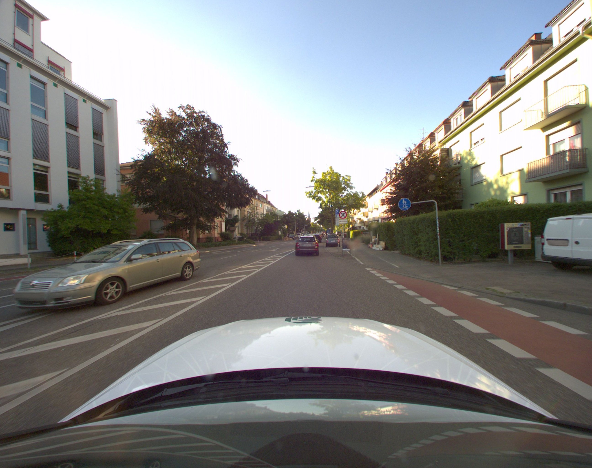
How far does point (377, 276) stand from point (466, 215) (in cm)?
546

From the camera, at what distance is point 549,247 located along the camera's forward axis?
7.29m

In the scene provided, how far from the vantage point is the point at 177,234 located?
102ft

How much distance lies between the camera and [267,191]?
3273cm

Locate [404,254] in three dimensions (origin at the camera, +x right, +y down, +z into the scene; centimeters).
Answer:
(692, 146, 1473)

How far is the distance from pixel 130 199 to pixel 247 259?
43.2 ft

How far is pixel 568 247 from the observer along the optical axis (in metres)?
6.77

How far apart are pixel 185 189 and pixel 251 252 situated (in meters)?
10.4

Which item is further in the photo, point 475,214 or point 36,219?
point 36,219

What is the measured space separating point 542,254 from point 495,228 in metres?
2.60

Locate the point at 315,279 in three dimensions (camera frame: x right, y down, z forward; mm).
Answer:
(526, 1581, 7530)

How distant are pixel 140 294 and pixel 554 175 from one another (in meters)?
18.5

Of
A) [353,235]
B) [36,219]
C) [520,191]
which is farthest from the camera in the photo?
[353,235]

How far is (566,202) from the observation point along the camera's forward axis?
9.87 m

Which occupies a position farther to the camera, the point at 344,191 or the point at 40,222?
the point at 344,191

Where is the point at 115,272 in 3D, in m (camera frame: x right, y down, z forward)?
(-4.45, 0.94, 5.35)

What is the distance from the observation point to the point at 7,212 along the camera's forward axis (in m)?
17.6

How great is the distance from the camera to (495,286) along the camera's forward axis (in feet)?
20.2

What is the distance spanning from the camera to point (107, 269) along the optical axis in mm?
5206

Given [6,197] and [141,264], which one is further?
[6,197]

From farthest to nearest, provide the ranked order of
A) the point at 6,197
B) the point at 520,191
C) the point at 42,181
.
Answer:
the point at 42,181, the point at 6,197, the point at 520,191

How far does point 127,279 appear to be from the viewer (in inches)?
219

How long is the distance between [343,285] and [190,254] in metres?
5.51
